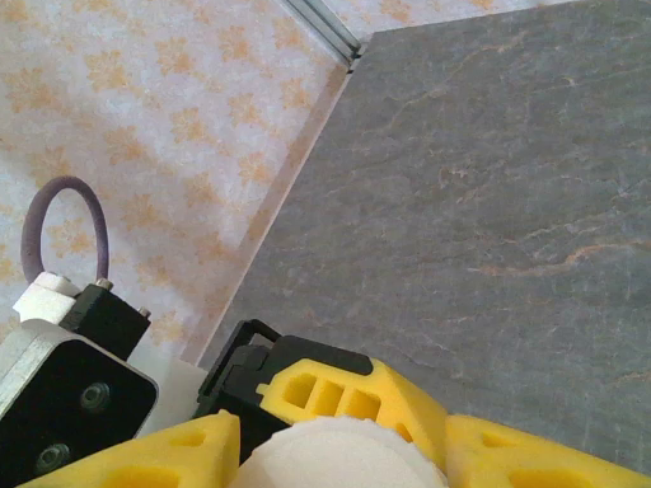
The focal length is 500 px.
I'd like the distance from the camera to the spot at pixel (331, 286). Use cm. I'd estimate 60.4 cm.
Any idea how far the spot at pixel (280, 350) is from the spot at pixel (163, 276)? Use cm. I get 63.9 cm.
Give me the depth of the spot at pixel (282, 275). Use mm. 682 mm, roughly.
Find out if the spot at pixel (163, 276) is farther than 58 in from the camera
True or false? false
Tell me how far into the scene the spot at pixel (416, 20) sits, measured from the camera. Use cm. Approximately 70.1 cm.
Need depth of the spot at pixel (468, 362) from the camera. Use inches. Around 17.1 in.
